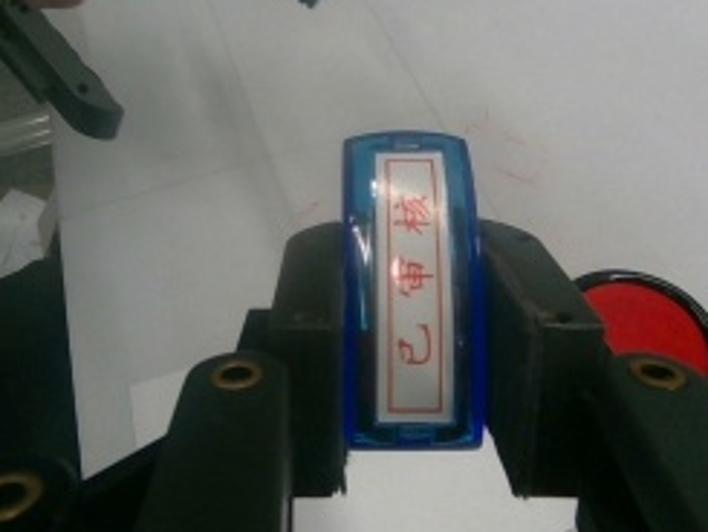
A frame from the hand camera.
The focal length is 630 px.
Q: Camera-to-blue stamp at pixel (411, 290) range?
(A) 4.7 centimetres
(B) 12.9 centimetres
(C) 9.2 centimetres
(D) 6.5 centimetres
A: (C) 9.2 centimetres
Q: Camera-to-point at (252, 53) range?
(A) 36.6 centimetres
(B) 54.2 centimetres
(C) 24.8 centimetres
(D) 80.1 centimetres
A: (A) 36.6 centimetres
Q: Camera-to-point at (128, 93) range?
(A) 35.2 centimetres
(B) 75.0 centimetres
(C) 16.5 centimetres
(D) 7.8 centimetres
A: (A) 35.2 centimetres
